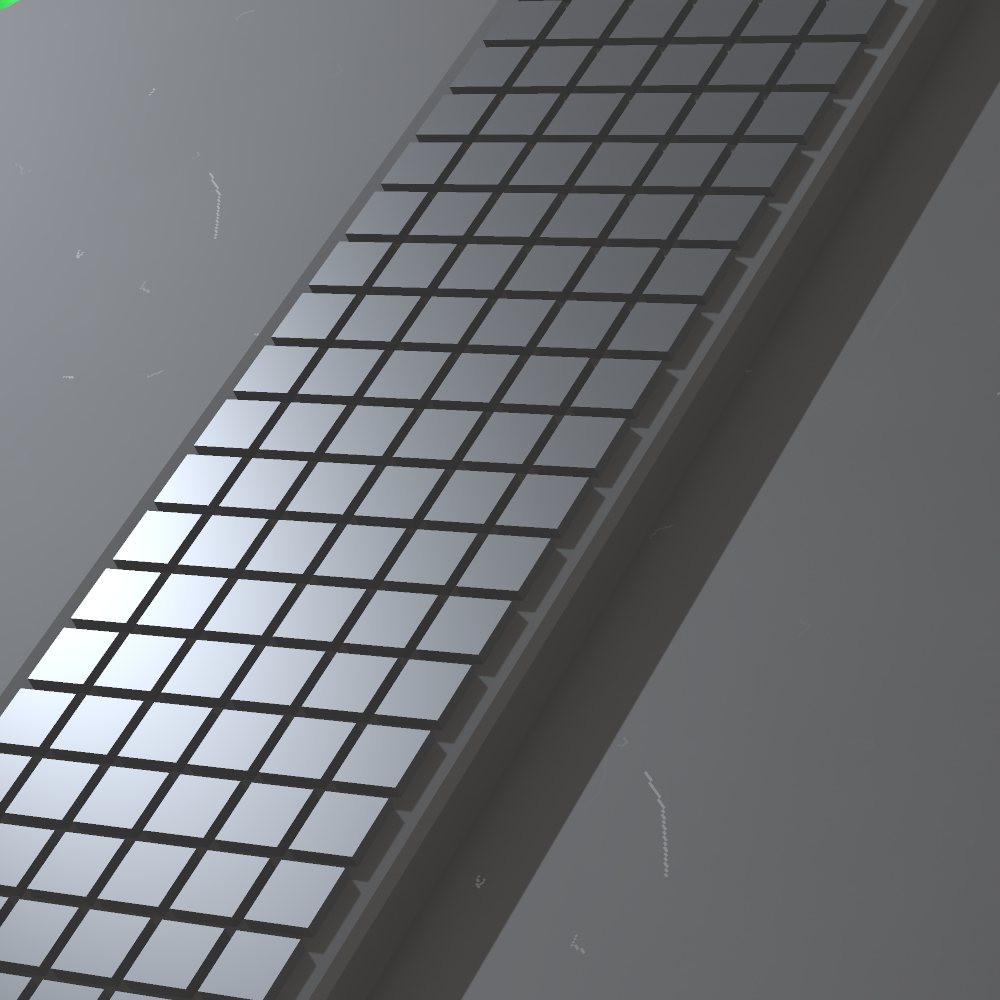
- What distance separates the surface at (297, 522) from the surface at (378, 856)?
- Approximately 11.3 cm.
- What's the z-distance of the surface at (684, 18) from the camera?
- Its depth is about 99.1 cm.
- Say how far the surface at (830, 879) is from the surface at (570, 562).
- Roughly 11.1 cm in a straight line.
- Find the distance between the surface at (279, 693) and the camera.
- Estimated at 84.5 cm.
